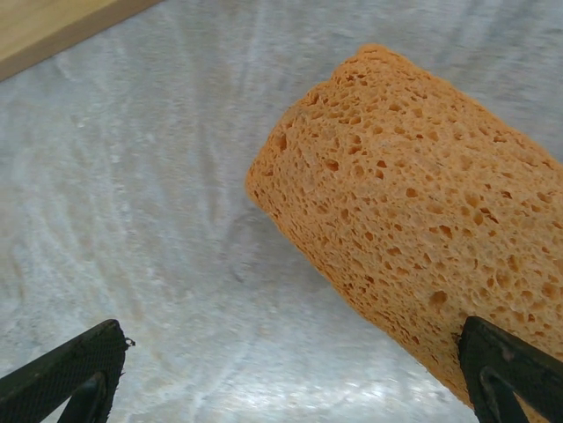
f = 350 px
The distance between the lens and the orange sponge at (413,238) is 89 mm.
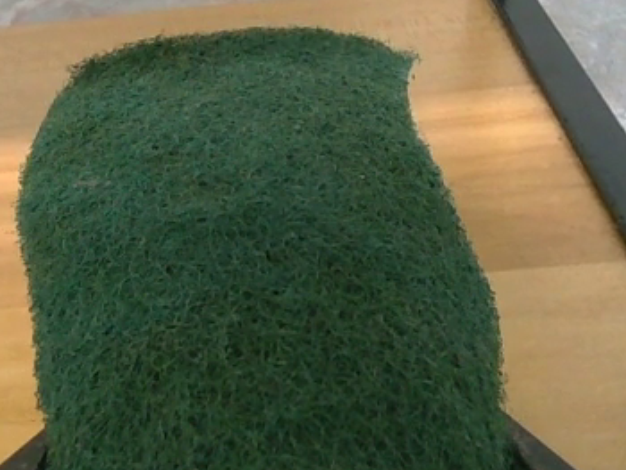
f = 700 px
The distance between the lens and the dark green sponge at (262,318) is 84 mm.
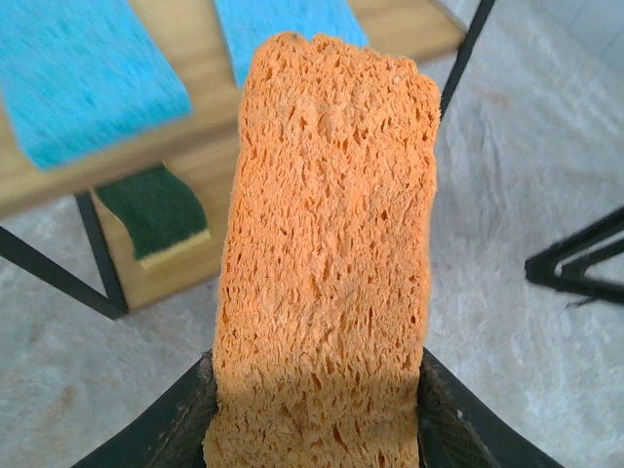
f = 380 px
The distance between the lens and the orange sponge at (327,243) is 81 mm.
